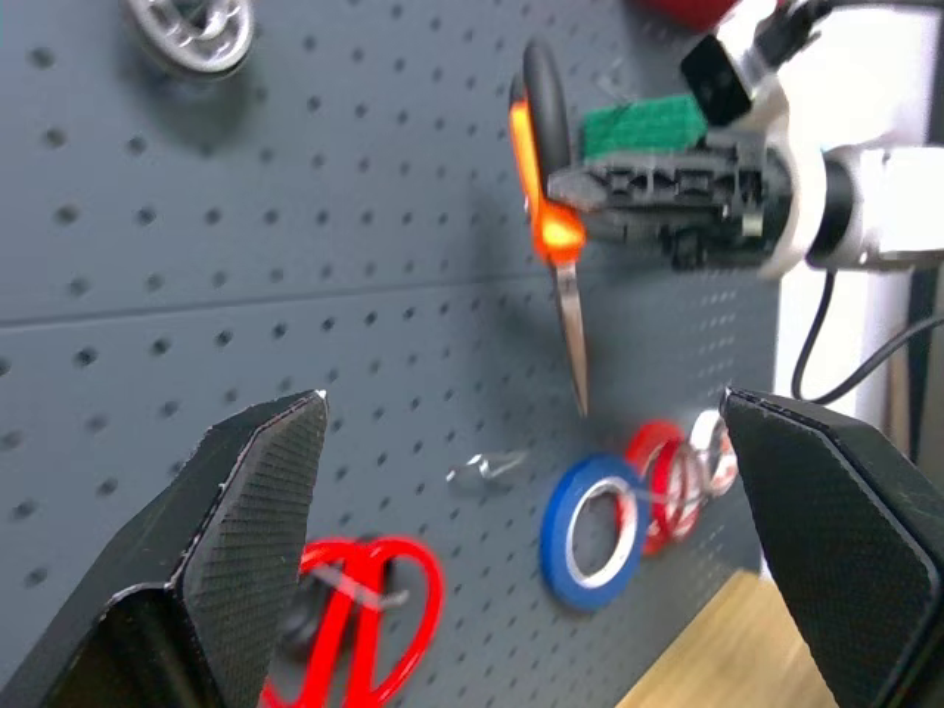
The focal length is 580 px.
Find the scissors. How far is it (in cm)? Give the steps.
Pixel: (536, 111)
Edge pixels: (532, 232), (583, 224)
Span in the image = √((583 − 532)² + (232 − 224)²) = 52 px
Physical span ≈ 2.3 cm
Distance from the camera = focal length × physical span / span in the image = 580 × 2.3 / 52 = 25.7 cm
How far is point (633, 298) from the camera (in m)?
0.45
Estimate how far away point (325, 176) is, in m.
0.26
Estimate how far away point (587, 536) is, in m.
0.44
